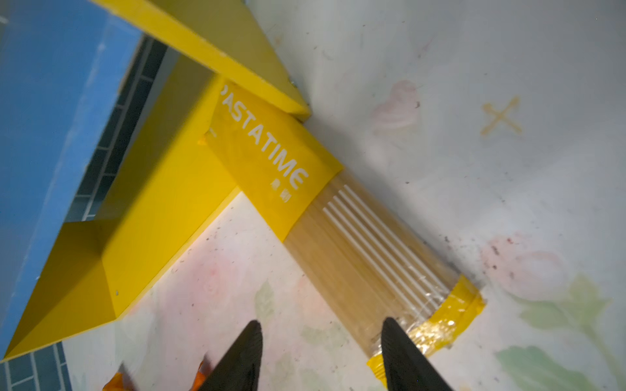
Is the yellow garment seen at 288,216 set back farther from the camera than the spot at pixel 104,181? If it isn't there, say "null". null
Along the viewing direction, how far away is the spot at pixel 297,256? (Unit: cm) 17.9cm.
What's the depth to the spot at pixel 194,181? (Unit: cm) 28.7cm.
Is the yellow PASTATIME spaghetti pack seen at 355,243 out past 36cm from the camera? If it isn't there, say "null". No.
